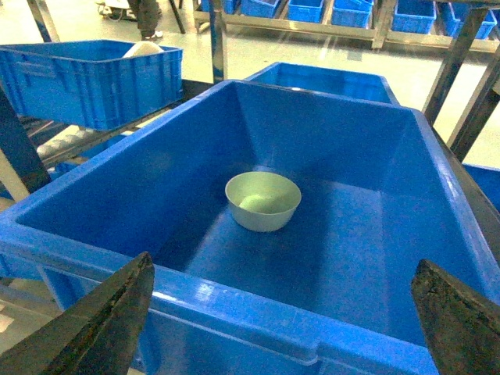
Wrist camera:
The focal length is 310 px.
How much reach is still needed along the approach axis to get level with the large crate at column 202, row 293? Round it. 5 centimetres
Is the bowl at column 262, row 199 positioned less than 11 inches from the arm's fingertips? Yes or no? No
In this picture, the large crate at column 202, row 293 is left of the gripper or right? Left
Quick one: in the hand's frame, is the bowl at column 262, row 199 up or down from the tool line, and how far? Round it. Down 21 centimetres
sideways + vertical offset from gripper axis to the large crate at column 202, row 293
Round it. Left 4 centimetres; down 7 centimetres
